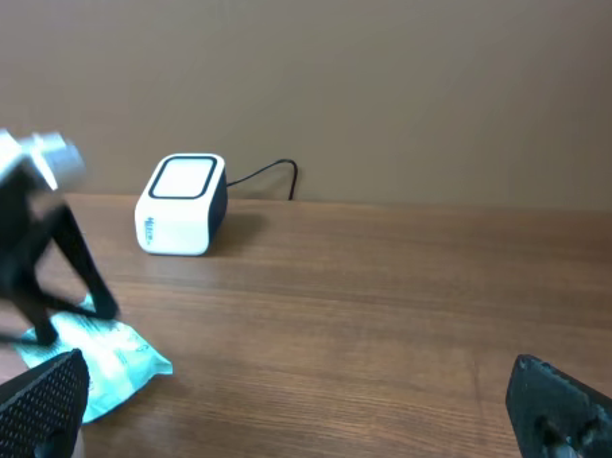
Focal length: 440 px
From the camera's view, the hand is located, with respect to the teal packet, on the right.
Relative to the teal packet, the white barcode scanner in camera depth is farther.
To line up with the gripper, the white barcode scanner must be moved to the right in this image.
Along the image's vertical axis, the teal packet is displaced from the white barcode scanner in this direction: down.
